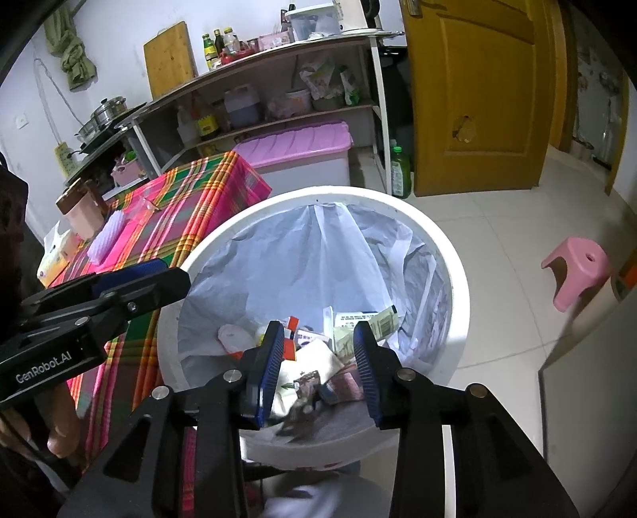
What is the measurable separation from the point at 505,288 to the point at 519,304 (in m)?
0.077

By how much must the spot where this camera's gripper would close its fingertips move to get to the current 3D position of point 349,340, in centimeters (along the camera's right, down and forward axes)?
(3.2, 3.5, 10.6)

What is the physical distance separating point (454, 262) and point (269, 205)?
0.613 feet

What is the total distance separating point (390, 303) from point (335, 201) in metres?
0.126

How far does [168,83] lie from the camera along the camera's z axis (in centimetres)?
84.7

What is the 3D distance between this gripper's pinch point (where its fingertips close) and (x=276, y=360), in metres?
0.035

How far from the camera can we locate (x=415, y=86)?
64.5 centimetres

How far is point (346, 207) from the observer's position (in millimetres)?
242

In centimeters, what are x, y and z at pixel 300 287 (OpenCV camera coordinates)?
(-2.0, 2.4, 29.3)

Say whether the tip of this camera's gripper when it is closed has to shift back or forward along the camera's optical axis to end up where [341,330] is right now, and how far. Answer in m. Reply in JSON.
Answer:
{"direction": "forward", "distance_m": 0.120}

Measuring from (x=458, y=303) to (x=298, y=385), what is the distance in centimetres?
15.8

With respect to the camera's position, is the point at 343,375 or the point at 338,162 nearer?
the point at 343,375

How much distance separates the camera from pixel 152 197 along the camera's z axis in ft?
1.292

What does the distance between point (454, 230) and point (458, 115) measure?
1.559 feet

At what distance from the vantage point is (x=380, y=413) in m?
0.063

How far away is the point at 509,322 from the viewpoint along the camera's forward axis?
1.900ft

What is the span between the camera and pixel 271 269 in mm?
277

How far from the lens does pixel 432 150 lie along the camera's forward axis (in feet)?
2.746

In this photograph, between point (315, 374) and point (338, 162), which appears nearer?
point (315, 374)

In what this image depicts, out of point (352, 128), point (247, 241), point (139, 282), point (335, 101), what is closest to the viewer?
point (139, 282)

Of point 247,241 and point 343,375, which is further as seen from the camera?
point 247,241

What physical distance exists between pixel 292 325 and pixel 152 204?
0.324 meters

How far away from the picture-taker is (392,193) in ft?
3.295

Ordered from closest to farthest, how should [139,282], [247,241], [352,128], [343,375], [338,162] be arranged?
[139,282], [343,375], [247,241], [338,162], [352,128]

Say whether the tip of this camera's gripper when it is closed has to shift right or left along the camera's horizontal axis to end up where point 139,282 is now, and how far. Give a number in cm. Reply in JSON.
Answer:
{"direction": "left", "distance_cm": 9.2}

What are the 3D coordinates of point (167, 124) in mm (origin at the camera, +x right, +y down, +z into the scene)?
(-777, -747, 931)

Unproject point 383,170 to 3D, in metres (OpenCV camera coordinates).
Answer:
(0.329, -0.481, 1.108)
